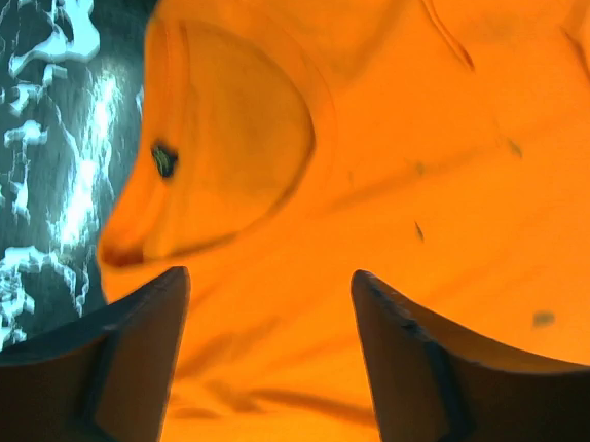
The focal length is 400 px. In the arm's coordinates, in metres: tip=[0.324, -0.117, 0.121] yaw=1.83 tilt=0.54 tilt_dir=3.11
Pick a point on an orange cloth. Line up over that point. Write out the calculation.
Orange cloth: at (398, 127)
Where the gripper would land: (243, 199)
Error right in the image ≈ 0.095 m
Error up in the image ≈ 0.042 m
Image right, in the arm's axes = (cos(yaw), sin(yaw)) = (cos(1.83), sin(1.83)) = (-0.256, 0.967)
Image up, in the arm's axes = (-sin(yaw), cos(yaw)) = (-0.967, -0.256)
Move = error right × image right + error up × image up = 0.095 × (-0.256, 0.967) + 0.042 × (-0.967, -0.256) = (-0.065, 0.081) m
New position = tip + move = (0.324, -0.117) + (-0.065, 0.081) = (0.259, -0.036) m
Distance to move = √((-0.065)² + 0.081²) = 0.104 m
Already lined up (within 0.02 m)? 0.104 ≥ 0.02, so no
